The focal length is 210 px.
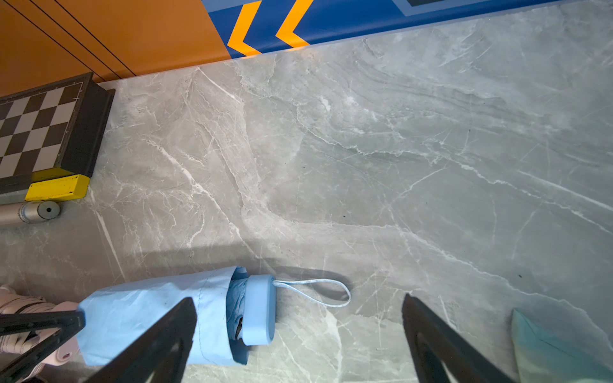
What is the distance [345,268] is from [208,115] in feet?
0.91

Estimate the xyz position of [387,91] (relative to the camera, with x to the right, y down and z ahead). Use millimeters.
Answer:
(110, -115, 274)

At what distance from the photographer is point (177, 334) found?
8.2cm

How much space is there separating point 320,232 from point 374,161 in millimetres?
98

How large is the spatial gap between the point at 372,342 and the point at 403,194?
0.445 ft

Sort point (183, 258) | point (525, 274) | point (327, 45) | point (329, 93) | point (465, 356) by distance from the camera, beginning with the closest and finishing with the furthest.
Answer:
point (465, 356)
point (525, 274)
point (183, 258)
point (329, 93)
point (327, 45)

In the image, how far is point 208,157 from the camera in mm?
297

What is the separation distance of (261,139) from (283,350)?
22.4 centimetres

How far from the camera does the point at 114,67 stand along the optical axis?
40.5 centimetres

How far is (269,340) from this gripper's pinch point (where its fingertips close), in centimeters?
11.8

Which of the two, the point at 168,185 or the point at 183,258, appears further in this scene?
the point at 168,185

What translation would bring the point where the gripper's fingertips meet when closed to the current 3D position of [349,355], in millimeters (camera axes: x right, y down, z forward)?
(43, 89, 97)

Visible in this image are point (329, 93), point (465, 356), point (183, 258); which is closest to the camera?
point (465, 356)

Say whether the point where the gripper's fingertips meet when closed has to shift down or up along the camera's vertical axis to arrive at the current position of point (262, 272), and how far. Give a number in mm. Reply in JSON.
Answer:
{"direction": "down", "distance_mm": 34}

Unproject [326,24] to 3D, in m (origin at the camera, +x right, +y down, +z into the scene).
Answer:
(0.040, -0.232, 0.327)

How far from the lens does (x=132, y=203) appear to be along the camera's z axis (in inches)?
11.73

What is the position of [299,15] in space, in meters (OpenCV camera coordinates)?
(-0.002, -0.237, 0.316)

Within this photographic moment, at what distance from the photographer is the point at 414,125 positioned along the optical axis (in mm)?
250

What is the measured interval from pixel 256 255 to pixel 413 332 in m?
0.18

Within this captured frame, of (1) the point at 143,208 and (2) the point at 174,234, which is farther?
(1) the point at 143,208

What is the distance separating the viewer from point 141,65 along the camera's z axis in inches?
15.79

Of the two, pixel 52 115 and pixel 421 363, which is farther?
pixel 52 115

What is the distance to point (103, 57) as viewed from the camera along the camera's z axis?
1.269 feet

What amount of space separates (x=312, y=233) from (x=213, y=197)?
13.6cm

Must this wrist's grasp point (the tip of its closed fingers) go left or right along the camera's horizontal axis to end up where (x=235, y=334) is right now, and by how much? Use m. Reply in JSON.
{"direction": "left", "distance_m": 0.059}

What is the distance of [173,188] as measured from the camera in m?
0.29

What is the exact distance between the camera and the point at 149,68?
404 mm
